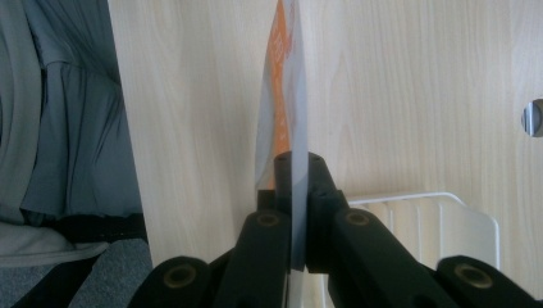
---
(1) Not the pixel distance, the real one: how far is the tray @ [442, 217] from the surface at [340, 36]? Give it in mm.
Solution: 240 millimeters
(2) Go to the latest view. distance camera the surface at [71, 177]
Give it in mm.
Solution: 393 millimeters
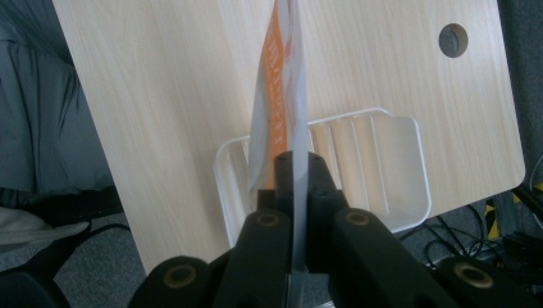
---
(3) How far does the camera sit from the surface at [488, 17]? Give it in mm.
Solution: 426 millimeters
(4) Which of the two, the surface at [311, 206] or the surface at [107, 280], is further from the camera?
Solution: the surface at [107, 280]
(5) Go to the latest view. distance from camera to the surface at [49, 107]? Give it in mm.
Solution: 409 millimeters
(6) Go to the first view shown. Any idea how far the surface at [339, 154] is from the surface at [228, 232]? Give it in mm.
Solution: 169 millimeters
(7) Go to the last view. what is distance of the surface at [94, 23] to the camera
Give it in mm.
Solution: 340 millimeters
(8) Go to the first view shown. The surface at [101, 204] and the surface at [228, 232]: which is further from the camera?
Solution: the surface at [101, 204]
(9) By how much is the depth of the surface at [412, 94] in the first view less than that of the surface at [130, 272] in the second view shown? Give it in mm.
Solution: 653 millimeters
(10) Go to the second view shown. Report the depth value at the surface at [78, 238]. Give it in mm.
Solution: 534 millimeters
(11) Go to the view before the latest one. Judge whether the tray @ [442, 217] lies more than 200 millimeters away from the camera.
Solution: yes
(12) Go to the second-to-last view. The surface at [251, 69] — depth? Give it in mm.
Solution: 329 millimeters
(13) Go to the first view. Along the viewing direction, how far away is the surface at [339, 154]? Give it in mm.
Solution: 349 millimeters
